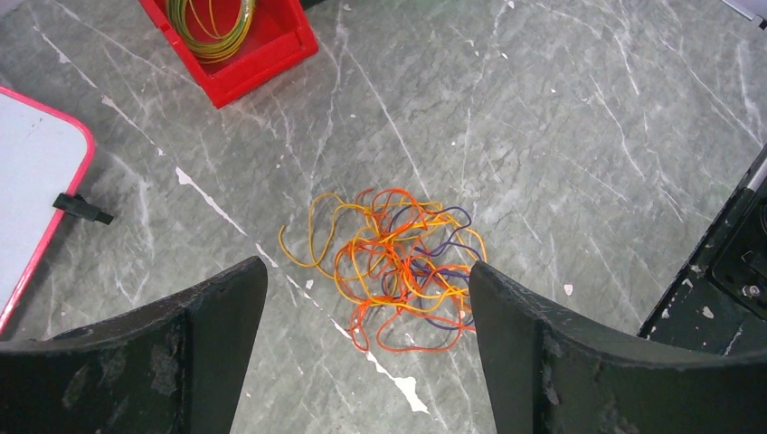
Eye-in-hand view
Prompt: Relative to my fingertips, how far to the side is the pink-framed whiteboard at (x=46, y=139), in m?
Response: 0.269 m left

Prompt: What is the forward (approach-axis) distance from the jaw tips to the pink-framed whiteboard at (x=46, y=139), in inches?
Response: about 6.5 in

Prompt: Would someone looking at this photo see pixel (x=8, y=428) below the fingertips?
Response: yes

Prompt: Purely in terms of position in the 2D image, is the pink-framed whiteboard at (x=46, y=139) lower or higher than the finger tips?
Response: higher

